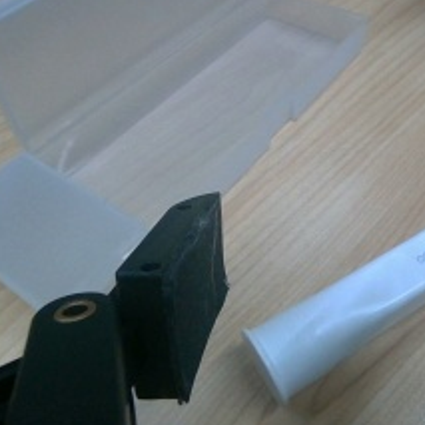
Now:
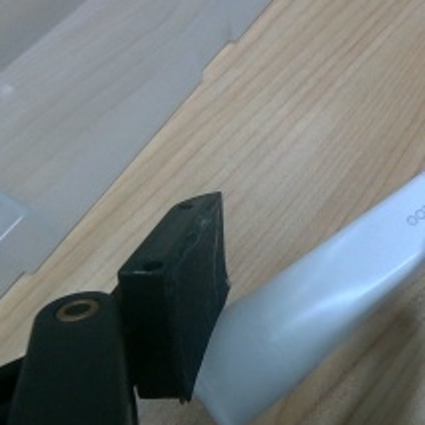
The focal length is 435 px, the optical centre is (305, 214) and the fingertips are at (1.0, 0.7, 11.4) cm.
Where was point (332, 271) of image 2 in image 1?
[353, 293]
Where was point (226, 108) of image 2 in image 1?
[286, 170]
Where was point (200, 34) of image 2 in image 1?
[270, 114]
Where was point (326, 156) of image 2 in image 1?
[360, 210]
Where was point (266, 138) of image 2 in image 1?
[315, 194]
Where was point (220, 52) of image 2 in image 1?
[283, 127]
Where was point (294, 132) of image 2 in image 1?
[336, 191]
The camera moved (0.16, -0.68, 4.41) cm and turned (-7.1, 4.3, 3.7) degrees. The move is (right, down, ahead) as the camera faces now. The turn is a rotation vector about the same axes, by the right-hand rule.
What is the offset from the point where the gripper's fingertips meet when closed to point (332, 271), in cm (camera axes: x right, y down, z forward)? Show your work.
Match in image 1: (353, 293)
Lens distortion: small
Corrected for the turn = (353, 293) rotated by (7.1, -4.3, -3.7) degrees = (323, 236)
Parallax in y = 236 − 271 = -35 px
Pixels from centre = 236 − 214 = 22 px
Depth = (focal length × move down − pixels from centre × move ahead) / parallax = (435 × (-0.68) − 22 × 4.41) / (-35) = (-295.8 − 97.02) / (-35) = -392.82 / (-35) = 11.2 cm
Right of the camera = (x − centre x) × depth / focal length = (332 − 305) × 11.2 / 435 = 0.7 cm
Down from the camera = (y − centre y) × depth / focal length = (271 − 214) × 11.2 / 435 = 1.5 cm
Offset = (right, down, depth) − fingertips = (0.7, 1.5, 11.2) − (1.0, 0.7, 11.4) = (-0.3, 0.8, -0.2) cm
Would closing now pinch that exact spot? yes
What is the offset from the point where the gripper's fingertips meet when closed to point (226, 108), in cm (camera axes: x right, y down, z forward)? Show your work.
Match in image 1: (286, 170)
Lens distortion: small
Corrected for the turn = (286, 170) rotated by (7.1, -4.3, -3.7) degrees = (248, 117)
Parallax in x = 248 − 226 = 22 px
Pixels from centre = 248 − 305 = -57 px
Depth = (focal length × move right − pixels from centre × move ahead) / parallax = (435 × 0.16 − (-57) × 4.41) / 22 = (69.6 − (-251.37)) / 22 = 320.97 / 22 = 14.6 cm
Right of the camera = (x − centre x) × depth / focal length = (226 − 305) × 14.6 / 435 = -2.7 cm
Down from the camera = (y − centre y) × depth / focal length = (108 − 214) × 14.6 / 435 = -3.6 cm
Offset = (right, down, depth) − fingertips = (-2.7, -3.6, 14.6) − (1.0, 0.7, 11.4) = (-3.7, -4.3, 3.2) cm
Would closing now pinch that exact spot? no
